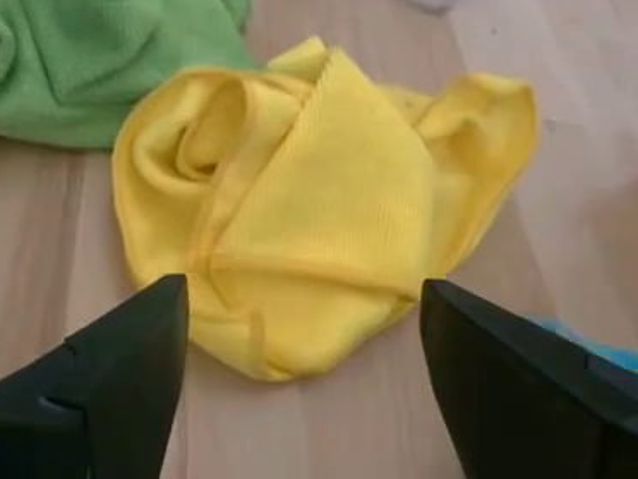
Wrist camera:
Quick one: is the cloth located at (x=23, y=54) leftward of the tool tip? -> Yes
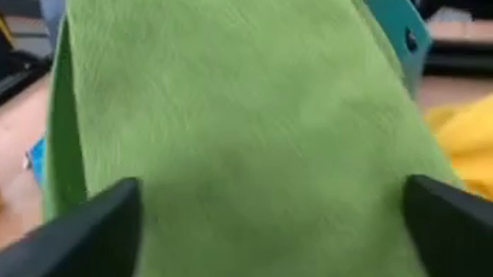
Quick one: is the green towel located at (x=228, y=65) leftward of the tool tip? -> Yes
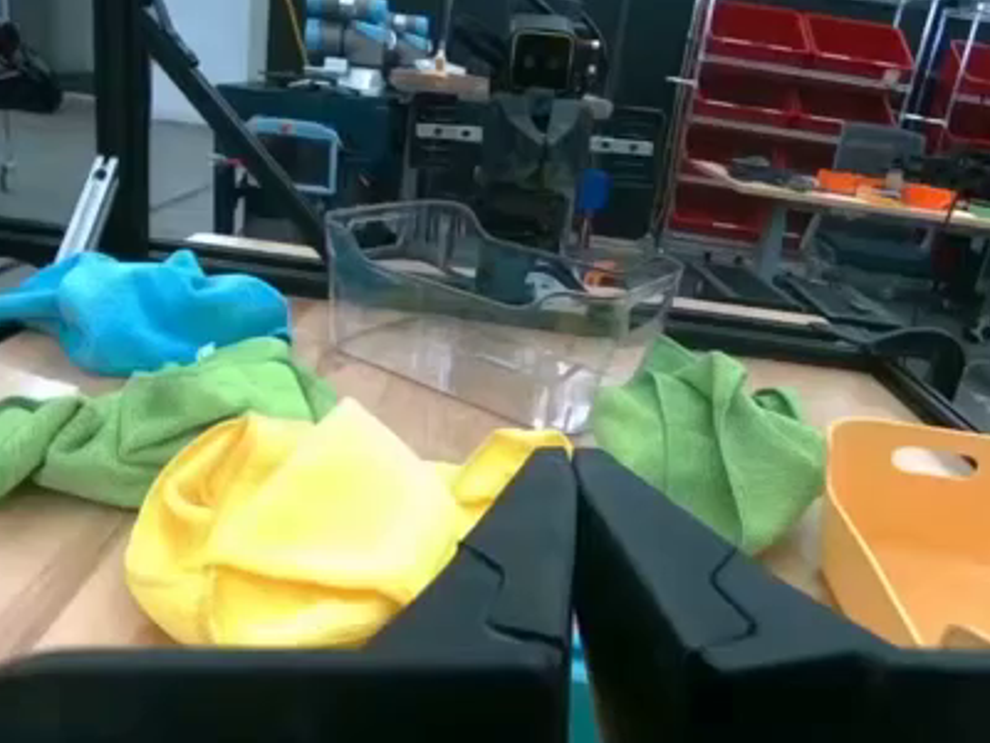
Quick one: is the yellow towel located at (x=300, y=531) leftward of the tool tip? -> Yes
